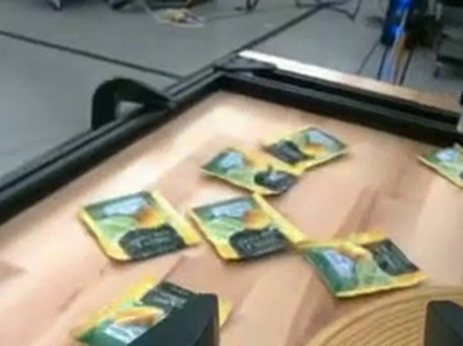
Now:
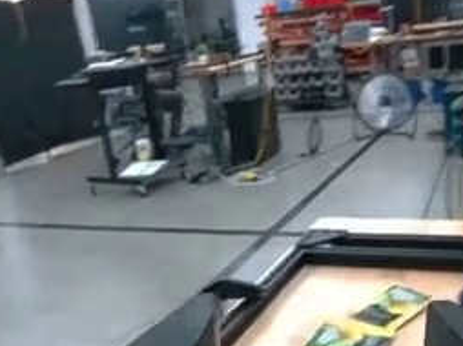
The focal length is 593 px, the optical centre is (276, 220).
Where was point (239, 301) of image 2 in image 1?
[138, 106]
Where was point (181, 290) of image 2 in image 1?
[82, 115]
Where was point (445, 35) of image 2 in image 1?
out of view
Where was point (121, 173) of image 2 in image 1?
out of view
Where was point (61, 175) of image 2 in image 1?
out of view
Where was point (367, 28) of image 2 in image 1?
out of view
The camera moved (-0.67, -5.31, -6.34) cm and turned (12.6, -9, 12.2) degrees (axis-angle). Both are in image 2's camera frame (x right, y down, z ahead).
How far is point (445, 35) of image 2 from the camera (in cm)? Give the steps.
Same point in image 1: out of view, so can't triangulate
Depth ≈ 559.8 cm
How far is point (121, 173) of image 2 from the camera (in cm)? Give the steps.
Same point in image 1: out of view, so can't triangulate
Depth ≈ 465.8 cm
